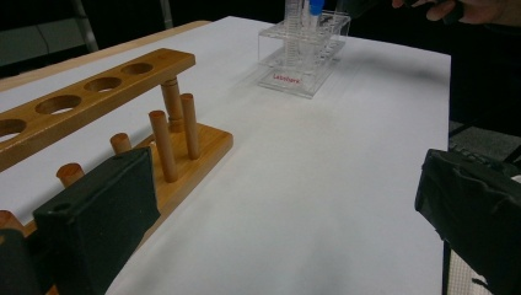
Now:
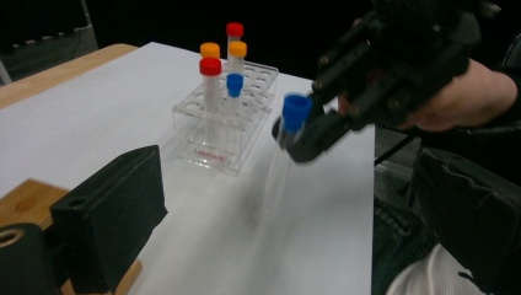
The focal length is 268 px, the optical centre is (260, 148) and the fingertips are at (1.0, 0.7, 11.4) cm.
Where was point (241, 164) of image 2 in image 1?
[316, 87]
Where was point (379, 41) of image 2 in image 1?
out of view
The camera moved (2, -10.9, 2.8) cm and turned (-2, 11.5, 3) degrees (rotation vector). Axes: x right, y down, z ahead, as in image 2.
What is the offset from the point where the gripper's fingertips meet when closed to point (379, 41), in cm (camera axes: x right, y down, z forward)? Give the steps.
In image 1: out of view, so can't triangulate
Depth by eye ≈ 18.1 cm
Right of the camera = (x - centre x) × depth / focal length = (379 - 260) × 18.1 / 268 = 8.0 cm
Down from the camera = (y - centre y) × depth / focal length = (41 - 148) × 18.1 / 268 = -7.2 cm
Offset = (right, down, depth) - fingertips = (8.0, -7.2, 18.1) - (1.0, 0.7, 11.4) = (7.0, -7.9, 6.7) cm
Between the fingers? no
